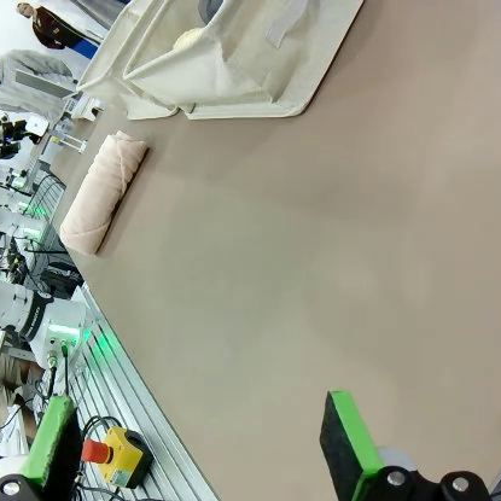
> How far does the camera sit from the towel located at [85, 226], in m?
0.710m
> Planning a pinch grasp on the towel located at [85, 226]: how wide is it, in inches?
2.7in
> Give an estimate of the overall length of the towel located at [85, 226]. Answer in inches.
8.4in
